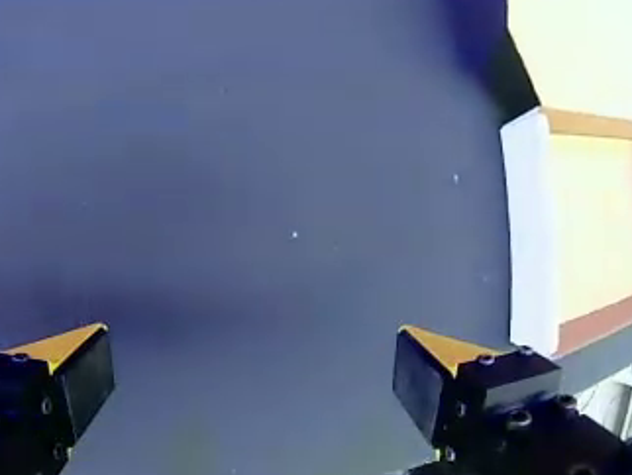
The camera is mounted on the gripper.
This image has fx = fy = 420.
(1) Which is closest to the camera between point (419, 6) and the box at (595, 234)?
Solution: point (419, 6)
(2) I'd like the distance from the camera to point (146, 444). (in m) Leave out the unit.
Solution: 0.196
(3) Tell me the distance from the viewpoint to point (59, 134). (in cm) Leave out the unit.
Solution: 18.0
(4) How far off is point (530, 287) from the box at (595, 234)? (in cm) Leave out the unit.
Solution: 9.9
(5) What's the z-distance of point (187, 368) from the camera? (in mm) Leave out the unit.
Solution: 200
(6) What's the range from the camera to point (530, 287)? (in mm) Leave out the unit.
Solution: 230
